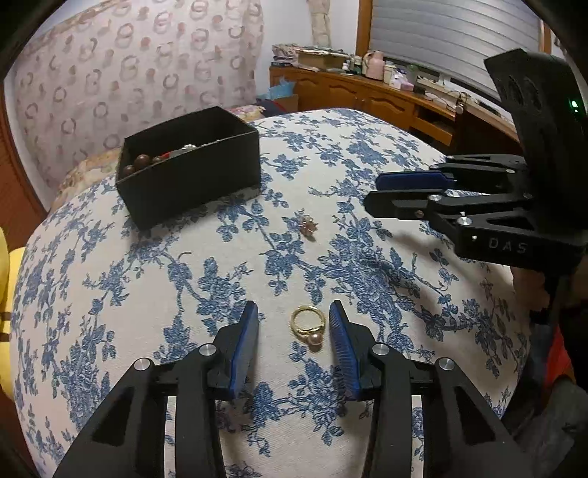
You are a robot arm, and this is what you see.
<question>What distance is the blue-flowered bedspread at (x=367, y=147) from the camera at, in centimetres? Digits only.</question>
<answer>28.4</answer>
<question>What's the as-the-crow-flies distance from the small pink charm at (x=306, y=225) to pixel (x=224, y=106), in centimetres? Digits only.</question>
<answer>216.1</answer>
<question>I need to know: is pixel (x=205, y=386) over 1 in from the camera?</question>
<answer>Yes</answer>
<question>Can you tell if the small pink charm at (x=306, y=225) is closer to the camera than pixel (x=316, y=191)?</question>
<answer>Yes</answer>
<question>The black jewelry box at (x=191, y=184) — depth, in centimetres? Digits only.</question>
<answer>17.3</answer>
